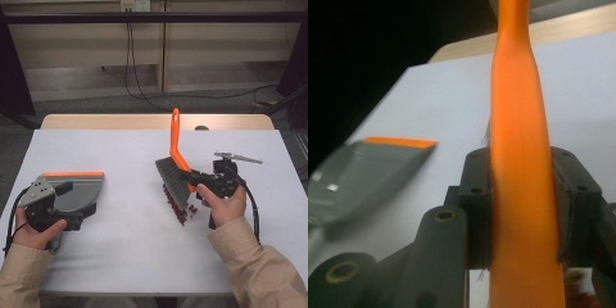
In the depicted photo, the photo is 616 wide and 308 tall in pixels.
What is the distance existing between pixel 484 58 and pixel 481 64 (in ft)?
0.06

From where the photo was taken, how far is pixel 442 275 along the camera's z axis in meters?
0.05

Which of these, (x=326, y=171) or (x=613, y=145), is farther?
(x=326, y=171)

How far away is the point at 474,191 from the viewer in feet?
0.26

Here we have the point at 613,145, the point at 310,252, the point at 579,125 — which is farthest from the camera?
the point at 310,252

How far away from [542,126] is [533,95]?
11mm

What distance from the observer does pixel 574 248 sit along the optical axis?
0.248ft

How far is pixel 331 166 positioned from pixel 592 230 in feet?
1.41

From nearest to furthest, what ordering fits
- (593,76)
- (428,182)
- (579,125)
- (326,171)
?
(579,125) < (593,76) < (428,182) < (326,171)

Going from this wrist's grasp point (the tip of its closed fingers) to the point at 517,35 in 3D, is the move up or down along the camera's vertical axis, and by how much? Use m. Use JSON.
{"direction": "up", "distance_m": 0.051}

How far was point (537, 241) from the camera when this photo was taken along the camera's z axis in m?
0.08

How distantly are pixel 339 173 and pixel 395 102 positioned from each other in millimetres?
158

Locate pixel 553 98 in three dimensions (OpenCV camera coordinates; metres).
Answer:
(0.094, -0.057, 0.277)

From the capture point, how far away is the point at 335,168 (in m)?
0.44

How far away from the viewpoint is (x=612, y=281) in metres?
0.06

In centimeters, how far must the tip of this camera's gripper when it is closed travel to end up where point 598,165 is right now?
12.3

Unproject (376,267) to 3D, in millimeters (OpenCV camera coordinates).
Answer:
(-19, 25, 64)

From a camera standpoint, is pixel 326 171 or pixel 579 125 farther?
pixel 326 171

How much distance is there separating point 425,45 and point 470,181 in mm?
1044

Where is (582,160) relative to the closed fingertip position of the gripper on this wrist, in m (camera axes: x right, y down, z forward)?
(0.074, -0.003, 0.102)

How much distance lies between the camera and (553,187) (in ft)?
0.28

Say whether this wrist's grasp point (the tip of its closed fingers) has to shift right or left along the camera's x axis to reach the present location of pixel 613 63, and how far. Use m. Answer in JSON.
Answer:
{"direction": "right", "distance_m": 0.128}

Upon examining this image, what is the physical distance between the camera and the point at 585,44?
0.30 metres

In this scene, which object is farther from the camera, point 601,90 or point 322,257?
point 322,257

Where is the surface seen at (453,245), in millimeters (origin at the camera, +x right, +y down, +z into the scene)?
(-2, 20, 61)

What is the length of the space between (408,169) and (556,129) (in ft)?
0.56

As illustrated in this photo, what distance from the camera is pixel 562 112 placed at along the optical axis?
0.26 meters
